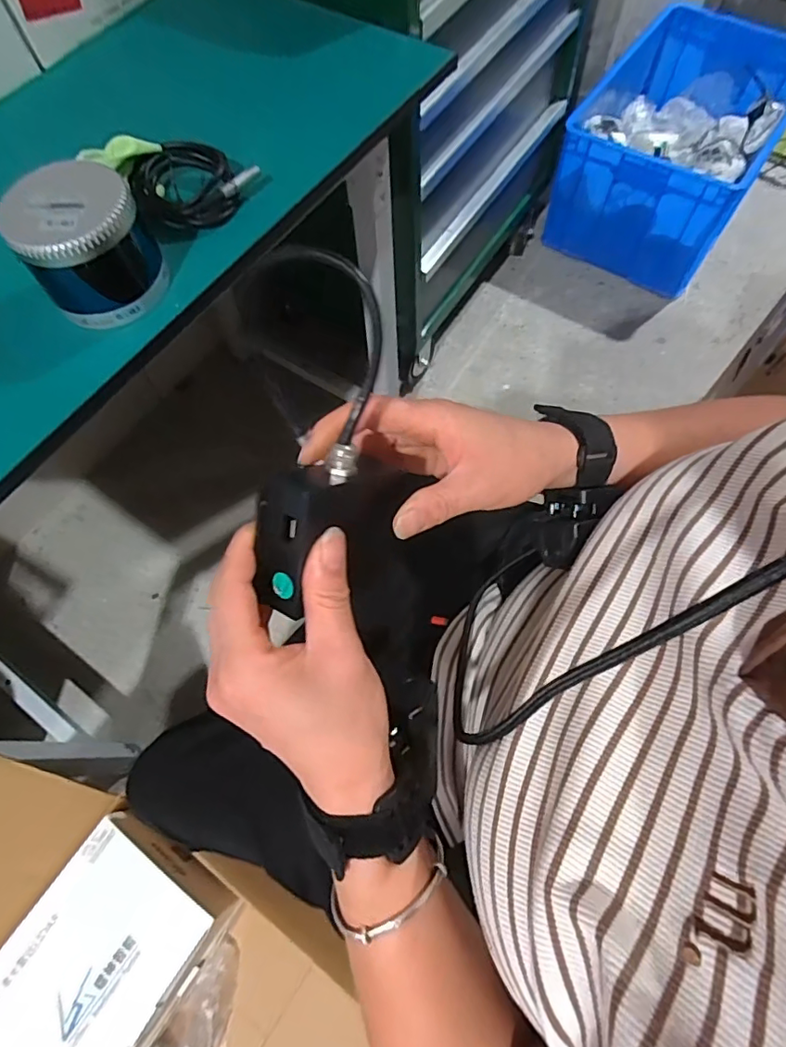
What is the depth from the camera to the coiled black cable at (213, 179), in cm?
52.0
